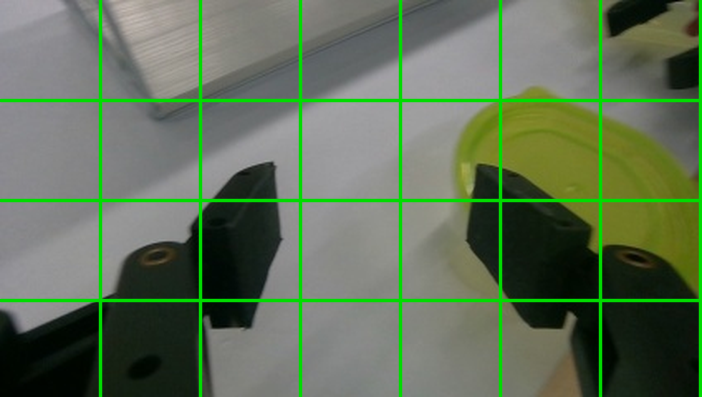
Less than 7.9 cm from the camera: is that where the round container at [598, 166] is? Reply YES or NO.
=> NO.
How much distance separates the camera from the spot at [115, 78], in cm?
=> 24.2 cm.
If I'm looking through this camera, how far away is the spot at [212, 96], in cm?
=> 23.6 cm.
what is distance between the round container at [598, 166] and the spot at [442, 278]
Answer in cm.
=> 9.1 cm.
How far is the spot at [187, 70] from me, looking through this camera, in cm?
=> 23.3 cm.
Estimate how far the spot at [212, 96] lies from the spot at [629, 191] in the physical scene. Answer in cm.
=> 23.9 cm.
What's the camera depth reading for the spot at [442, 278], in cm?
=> 18.5 cm.
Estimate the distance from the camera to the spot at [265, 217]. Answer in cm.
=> 9.8 cm.
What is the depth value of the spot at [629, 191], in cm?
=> 16.1 cm.
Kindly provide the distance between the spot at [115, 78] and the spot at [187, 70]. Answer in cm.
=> 5.5 cm.
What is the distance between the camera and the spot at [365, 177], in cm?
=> 21.7 cm.
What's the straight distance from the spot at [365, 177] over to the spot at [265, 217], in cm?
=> 12.4 cm.
